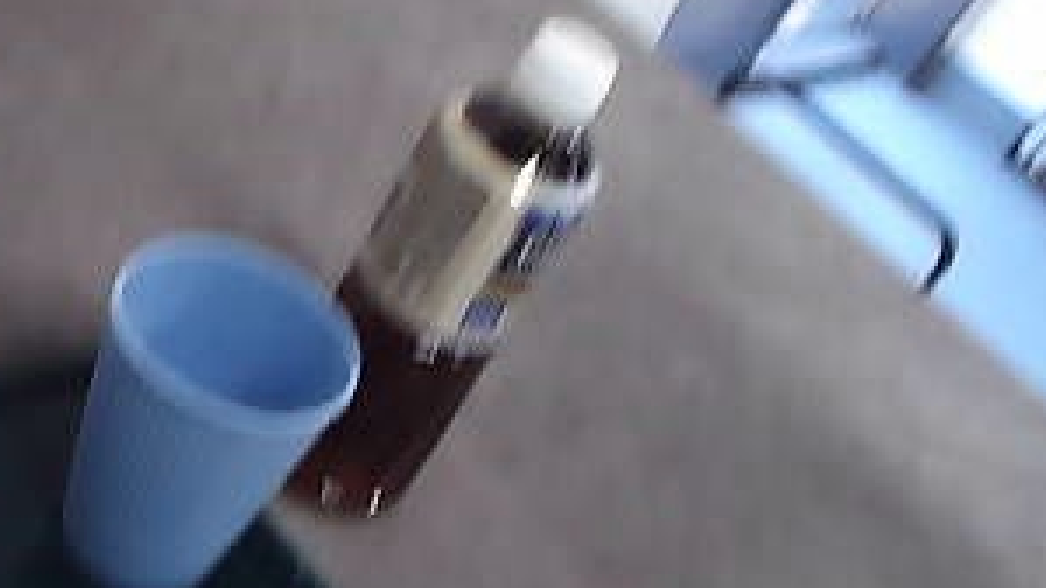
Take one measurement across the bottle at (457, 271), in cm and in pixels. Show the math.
Real span ~ 5.6 cm
Opposite edges: (379, 221), (511, 306)
Span in pixels = sqrt((511 - 379)**2 + (306 - 221)**2) = 157 px
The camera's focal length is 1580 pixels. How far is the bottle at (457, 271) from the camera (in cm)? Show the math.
Distance from the camera = focal length * real span / span in pixels = 1580 * 5.6 / 157 = 56.4 cm
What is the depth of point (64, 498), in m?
0.573
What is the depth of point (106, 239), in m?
0.698
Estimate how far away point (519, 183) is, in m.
0.521
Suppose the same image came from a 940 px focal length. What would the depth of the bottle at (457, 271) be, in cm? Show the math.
Distance from the camera = focal length * real span / span in pixels = 940 * 5.6 / 157 = 33.5 cm
